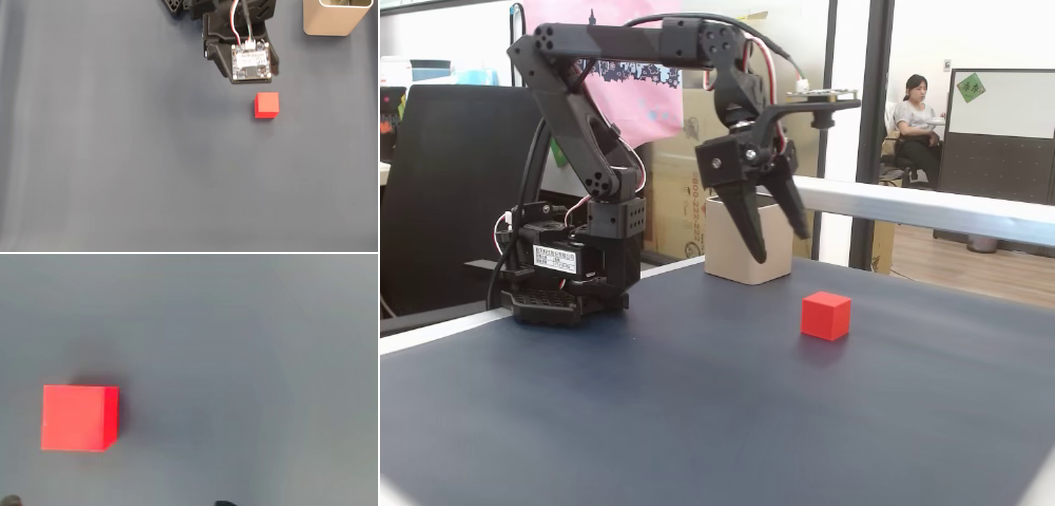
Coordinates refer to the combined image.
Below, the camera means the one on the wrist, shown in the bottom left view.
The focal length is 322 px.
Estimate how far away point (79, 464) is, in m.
0.176
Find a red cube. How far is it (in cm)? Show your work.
Position in the image: (77, 417)
Endpoints: (81, 384), (81, 451)
Size in pixels = 451 − 384 = 67 px
Actual size ≈ 3.1 cm
Distance from the camera = focal length × actual size / size in pixels = 322 × 3.1 / 67 = 14.9 cm
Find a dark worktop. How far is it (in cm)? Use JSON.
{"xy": [335, 307], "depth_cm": 16.1}
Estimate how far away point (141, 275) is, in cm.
16.8
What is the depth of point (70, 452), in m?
0.176
